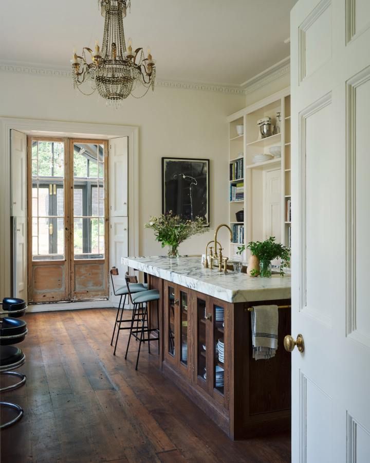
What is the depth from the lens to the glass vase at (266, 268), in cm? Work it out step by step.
Edge pixels: (265, 260), (265, 277)
Real size across the view ≈ 12.7 cm
Size in pixels = 277 - 260 = 17 px
Focal length ≈ 440 px
Distance = focal length · real size / size in pixels = 440 · 12.7 / 17 = 328.7 cm
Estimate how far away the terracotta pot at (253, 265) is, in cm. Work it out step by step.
Edge pixels: (255, 255), (251, 276)
Real size across the view ≈ 16.4 cm
Size in pixels = √((255 - 251)² + (276 - 255)²) = 21 px
Distance = focal length · real size / size in pixels = 440 · 16.4 / 21 = 343.6 cm
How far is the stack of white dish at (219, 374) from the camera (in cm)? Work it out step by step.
Edge pixels: (218, 365), (218, 387)
Real size across the view ≈ 14.6 cm
Size in pixels = 387 - 365 = 22 px
Distance = focal length · real size / size in pixels = 440 · 14.6 / 22 = 292.0 cm
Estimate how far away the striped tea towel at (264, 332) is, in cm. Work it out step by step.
Edge pixels: (264, 305), (266, 359)
Real size across the view ≈ 33.8 cm
Size in pixels = √((266 - 264)² + (359 - 305)²) = 54 px
Distance = focal length · real size / size in pixels = 440 · 33.8 / 54 = 275.4 cm
